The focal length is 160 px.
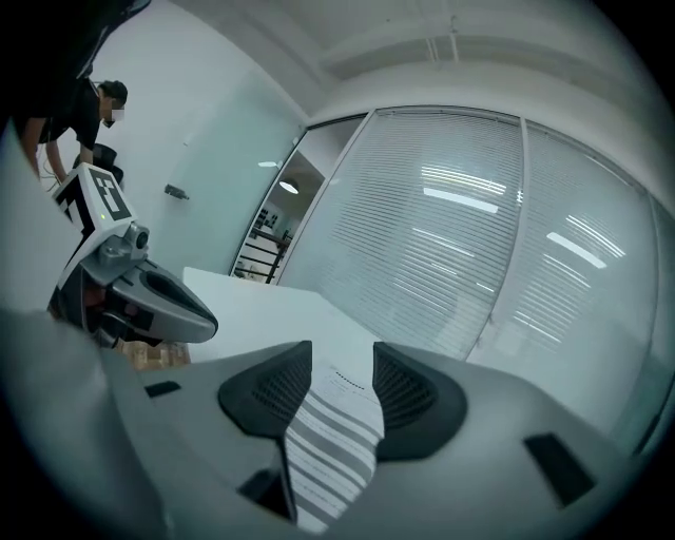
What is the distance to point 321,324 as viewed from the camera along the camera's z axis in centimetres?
51.3

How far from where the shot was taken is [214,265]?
1.381 meters

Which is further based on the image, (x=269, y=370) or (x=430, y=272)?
(x=430, y=272)

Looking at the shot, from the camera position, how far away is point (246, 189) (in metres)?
1.328

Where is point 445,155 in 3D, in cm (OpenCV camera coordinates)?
(51.9, -54.7, 61.6)

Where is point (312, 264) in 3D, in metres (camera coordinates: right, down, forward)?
(-0.162, -0.005, 0.891)

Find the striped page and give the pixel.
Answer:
[338, 422]

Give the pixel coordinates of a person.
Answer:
(90,116)

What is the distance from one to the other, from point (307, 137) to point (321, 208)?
47.68 inches

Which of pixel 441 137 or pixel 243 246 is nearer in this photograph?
pixel 441 137

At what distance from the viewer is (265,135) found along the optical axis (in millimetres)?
1200

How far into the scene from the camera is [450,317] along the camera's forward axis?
0.494m

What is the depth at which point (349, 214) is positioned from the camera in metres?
0.840

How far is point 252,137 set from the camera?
1.132 meters

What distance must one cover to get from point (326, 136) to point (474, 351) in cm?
199.2

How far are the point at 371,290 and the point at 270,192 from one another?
4.918ft

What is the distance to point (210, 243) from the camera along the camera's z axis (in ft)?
4.175

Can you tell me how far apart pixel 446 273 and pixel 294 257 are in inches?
32.56

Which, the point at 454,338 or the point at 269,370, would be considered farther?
the point at 454,338
